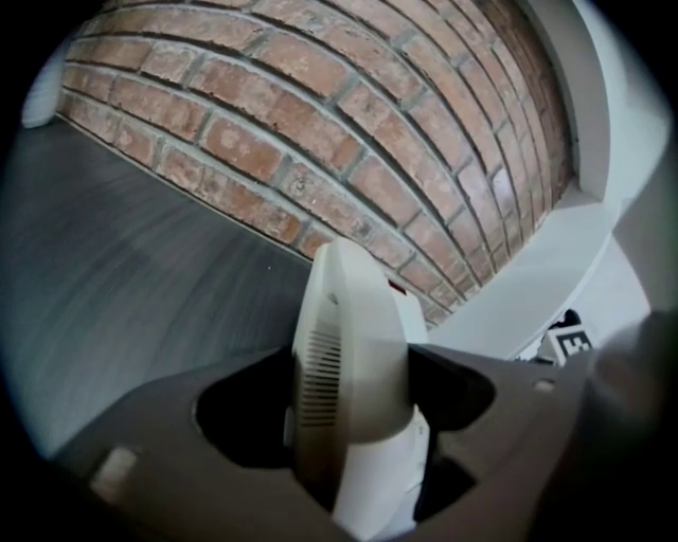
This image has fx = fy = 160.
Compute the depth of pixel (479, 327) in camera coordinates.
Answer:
36.8 centimetres.
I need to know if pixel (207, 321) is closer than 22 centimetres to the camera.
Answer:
Yes.
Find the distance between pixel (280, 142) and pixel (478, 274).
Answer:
51.3 centimetres.
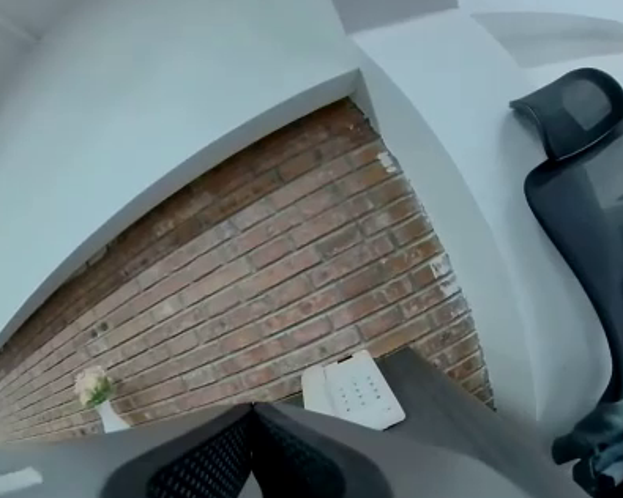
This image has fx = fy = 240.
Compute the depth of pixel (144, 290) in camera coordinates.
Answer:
65.1 centimetres.
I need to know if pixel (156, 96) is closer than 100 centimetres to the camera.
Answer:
Yes.
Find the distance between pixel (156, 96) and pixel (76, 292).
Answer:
79.3 centimetres.
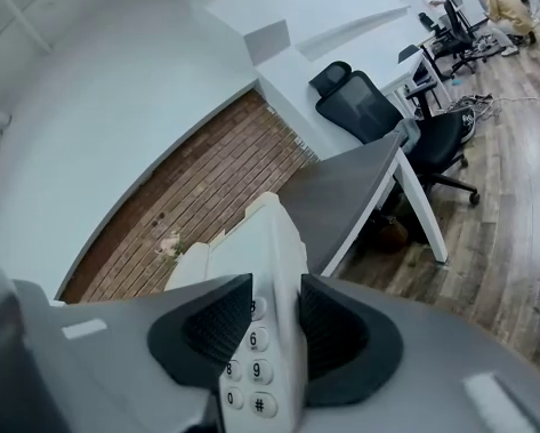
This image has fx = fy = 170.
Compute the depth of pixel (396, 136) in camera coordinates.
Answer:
46.7 centimetres.
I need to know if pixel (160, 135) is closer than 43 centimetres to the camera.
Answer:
No.
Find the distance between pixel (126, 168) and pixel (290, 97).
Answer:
115.0 centimetres.
